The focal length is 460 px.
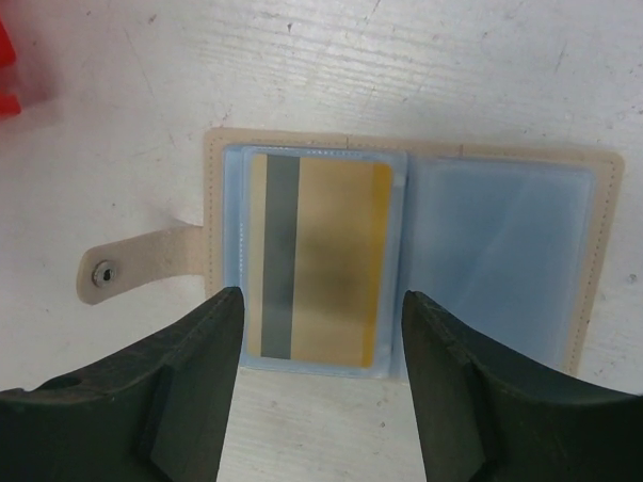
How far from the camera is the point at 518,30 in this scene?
0.163 metres

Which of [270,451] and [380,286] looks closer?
[380,286]

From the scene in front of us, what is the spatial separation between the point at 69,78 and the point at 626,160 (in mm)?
222

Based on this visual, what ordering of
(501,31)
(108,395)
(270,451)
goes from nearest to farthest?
1. (108,395)
2. (501,31)
3. (270,451)

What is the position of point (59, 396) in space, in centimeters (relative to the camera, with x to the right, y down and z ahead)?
(-3.5, 2.1, 6.2)

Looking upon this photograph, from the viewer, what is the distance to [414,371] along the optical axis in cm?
12.6

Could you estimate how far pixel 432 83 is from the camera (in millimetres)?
172

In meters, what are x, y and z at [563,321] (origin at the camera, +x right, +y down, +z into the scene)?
(0.100, 0.033, 0.188)

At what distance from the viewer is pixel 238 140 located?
187 millimetres

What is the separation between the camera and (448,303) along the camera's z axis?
187mm

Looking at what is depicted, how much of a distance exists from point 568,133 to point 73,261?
0.217m

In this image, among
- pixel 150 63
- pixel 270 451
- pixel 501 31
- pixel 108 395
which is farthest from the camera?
pixel 270 451

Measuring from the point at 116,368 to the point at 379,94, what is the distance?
136mm

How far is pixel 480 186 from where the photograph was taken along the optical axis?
175mm

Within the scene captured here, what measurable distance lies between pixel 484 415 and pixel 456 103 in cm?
13.1

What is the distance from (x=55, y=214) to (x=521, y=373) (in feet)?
0.671

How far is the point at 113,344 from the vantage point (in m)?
0.223

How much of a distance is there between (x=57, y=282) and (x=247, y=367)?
0.323 ft

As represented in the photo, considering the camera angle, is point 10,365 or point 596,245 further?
point 10,365

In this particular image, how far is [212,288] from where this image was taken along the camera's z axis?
206 millimetres

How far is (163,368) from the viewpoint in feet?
0.270

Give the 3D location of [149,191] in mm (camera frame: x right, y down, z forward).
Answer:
(-73, -21, 200)

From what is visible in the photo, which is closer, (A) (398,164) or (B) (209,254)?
(A) (398,164)
